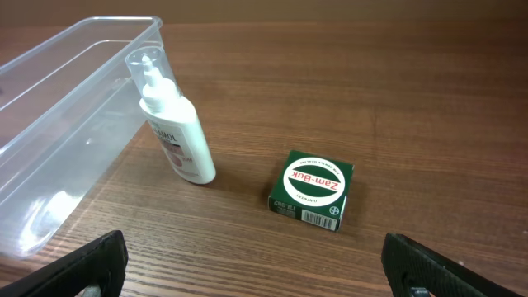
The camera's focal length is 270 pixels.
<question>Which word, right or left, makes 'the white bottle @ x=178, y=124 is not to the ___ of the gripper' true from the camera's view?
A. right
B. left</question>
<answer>A. right</answer>
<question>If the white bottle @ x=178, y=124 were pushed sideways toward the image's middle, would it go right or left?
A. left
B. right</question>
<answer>B. right</answer>
